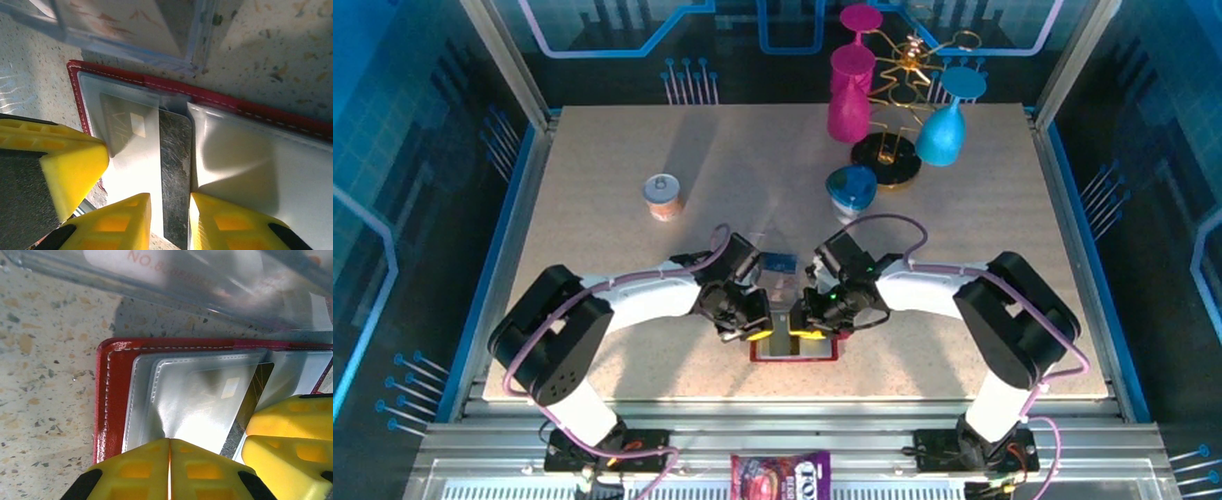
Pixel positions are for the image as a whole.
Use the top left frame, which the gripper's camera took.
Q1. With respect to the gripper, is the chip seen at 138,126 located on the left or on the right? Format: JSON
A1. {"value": "left"}

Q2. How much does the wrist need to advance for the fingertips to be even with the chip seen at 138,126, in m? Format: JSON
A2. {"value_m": 0.015}

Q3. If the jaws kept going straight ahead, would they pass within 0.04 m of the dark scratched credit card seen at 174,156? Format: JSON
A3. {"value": true}

